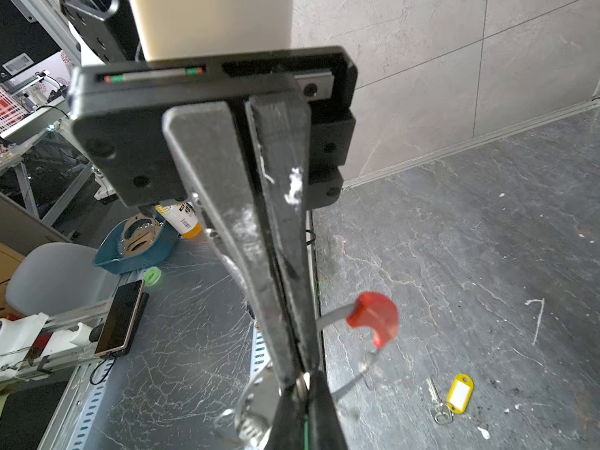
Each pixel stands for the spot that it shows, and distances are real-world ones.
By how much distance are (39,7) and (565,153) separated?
3.186 ft

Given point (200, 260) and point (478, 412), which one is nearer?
point (478, 412)

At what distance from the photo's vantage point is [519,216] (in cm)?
47.1

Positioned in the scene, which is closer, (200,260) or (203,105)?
(203,105)

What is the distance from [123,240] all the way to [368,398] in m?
0.807

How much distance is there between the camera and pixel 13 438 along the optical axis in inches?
23.71

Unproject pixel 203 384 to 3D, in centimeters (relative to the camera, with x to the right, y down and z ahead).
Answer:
(-17.5, 27.0, 49.8)

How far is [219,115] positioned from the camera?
0.083m

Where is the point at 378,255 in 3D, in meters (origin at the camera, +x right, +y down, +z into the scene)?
(0.154, 0.056, 0.530)

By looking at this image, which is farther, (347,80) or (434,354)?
(434,354)

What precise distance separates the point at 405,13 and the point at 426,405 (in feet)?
2.038

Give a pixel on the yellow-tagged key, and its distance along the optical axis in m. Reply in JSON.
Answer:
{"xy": [458, 393], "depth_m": 0.352}

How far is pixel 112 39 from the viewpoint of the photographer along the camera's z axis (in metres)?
0.160

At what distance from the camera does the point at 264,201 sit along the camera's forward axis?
0.083 metres

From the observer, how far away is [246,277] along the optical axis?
0.077 m

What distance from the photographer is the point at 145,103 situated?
82 millimetres

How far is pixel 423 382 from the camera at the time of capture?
1.235ft

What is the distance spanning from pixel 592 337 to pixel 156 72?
1.708 feet
